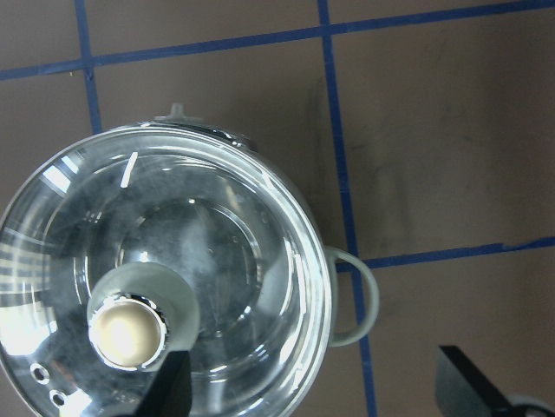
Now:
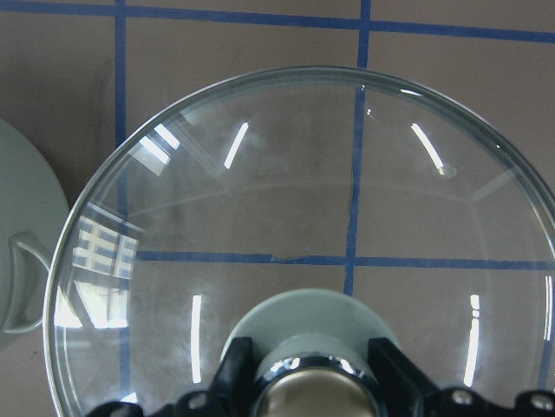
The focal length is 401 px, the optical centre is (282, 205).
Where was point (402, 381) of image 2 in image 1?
on the gripper
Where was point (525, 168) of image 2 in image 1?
out of view
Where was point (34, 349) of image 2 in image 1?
hidden
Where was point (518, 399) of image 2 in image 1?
on the gripper
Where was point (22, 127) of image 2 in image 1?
hidden
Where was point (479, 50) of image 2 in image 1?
out of view
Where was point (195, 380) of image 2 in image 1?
out of view
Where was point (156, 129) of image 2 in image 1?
moved
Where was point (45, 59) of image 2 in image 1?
[261, 89]
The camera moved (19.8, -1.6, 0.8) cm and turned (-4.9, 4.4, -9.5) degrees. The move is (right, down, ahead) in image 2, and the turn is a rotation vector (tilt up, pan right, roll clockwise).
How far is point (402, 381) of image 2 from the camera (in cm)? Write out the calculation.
Same point in image 1: it moves with the camera, so can't triangulate
Depth ≈ 11.9 cm
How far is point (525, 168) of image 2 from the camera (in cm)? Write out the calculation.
Same point in image 1: out of view, so can't triangulate
Depth ≈ 17.8 cm
